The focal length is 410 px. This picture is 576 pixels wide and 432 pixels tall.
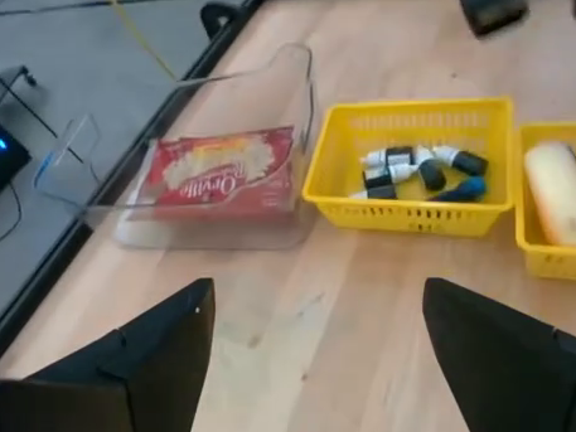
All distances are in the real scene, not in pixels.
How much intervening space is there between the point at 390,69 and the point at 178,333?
1.554ft

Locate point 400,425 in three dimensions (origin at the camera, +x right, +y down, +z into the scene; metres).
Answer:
(0.074, 0.139, 0.268)

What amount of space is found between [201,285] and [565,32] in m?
0.509

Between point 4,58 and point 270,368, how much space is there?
4.107 m

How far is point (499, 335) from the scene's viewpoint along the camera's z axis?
2.97 inches

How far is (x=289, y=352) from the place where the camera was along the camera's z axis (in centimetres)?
32.0

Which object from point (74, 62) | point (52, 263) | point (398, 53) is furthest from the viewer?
point (74, 62)

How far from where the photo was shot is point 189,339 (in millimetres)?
83

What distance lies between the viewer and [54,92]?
9.069 ft

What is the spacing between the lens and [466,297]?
0.091m

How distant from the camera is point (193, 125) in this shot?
0.532 meters

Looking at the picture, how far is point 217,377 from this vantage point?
32.4 centimetres

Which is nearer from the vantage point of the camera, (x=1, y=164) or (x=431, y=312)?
(x=431, y=312)

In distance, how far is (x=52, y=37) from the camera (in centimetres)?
334.3

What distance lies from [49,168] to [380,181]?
0.328m

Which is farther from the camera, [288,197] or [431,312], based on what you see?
[288,197]

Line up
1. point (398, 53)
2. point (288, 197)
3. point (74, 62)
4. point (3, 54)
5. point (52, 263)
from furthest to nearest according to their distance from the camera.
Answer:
point (3, 54) → point (74, 62) → point (398, 53) → point (52, 263) → point (288, 197)

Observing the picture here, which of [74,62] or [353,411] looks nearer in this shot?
[353,411]

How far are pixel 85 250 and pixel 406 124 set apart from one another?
0.367 meters

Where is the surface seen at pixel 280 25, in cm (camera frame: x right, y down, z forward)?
(-1.1, -28.8, 61.9)

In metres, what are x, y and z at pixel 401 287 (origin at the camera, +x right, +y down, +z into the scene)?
(0.090, 0.057, 0.323)

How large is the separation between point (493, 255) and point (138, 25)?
3.294 m

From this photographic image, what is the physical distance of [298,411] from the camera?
29.2cm
